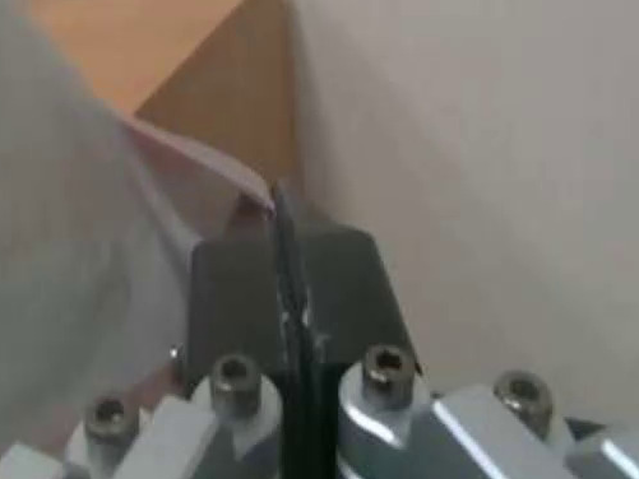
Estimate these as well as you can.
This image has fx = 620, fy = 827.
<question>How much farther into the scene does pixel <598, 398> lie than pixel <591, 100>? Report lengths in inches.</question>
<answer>about 4.9 in</answer>
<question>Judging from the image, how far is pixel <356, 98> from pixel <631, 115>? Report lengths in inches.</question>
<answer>about 9.3 in</answer>
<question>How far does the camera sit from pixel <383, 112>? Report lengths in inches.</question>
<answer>about 24.6 in</answer>
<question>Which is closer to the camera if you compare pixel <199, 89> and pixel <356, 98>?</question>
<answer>pixel <199, 89></answer>
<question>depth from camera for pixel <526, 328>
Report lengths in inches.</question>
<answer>about 27.1 in</answer>
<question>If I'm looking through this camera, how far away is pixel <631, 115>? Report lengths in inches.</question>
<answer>about 22.6 in</answer>
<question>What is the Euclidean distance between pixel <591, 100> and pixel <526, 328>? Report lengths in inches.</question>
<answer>about 7.7 in</answer>
